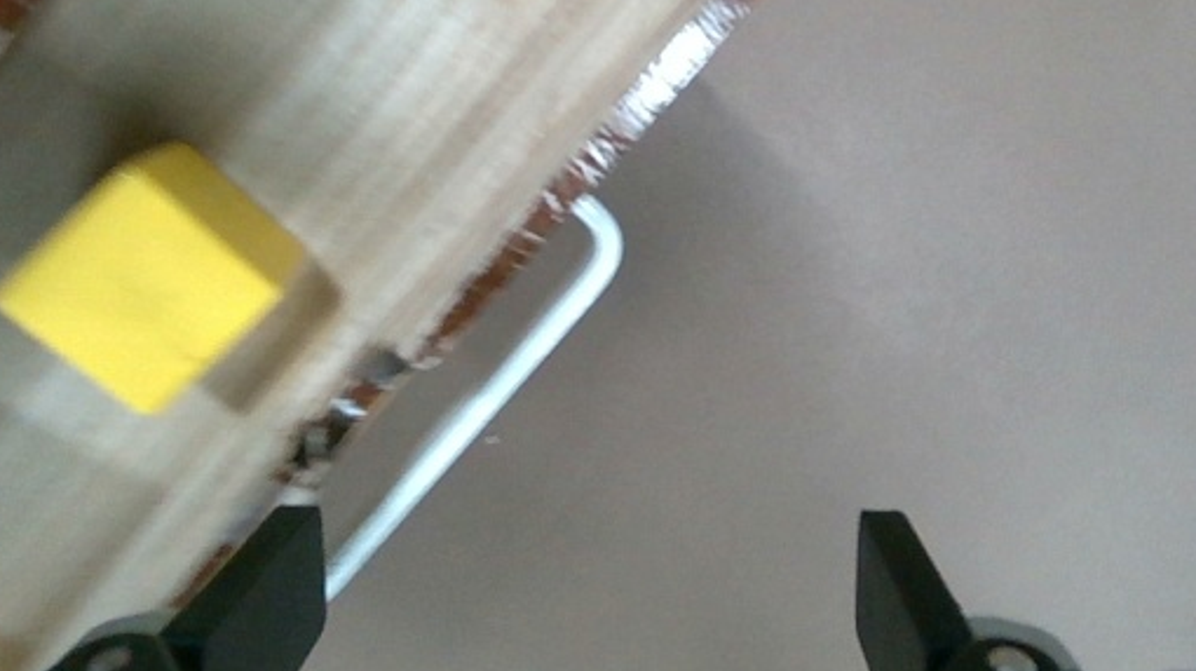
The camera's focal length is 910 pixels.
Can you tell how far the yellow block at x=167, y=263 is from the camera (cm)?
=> About 22.5 centimeters from the camera.
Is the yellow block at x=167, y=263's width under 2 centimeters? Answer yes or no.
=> no
